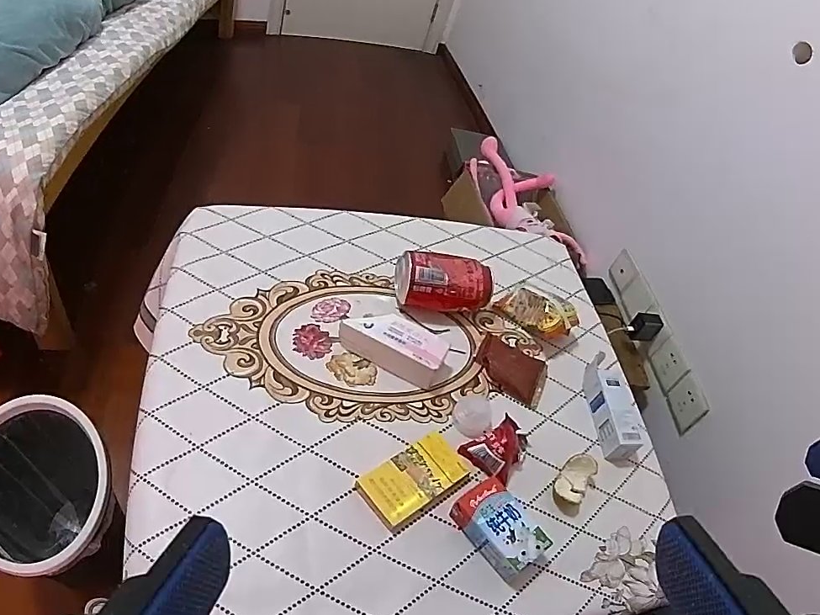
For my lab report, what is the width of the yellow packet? 6.0 centimetres
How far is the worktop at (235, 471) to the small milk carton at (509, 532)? 25.2 centimetres
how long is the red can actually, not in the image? 11.7 centimetres
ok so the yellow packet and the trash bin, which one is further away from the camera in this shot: the trash bin
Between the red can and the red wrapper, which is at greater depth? the red can
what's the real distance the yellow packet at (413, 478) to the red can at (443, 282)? 23.2 centimetres
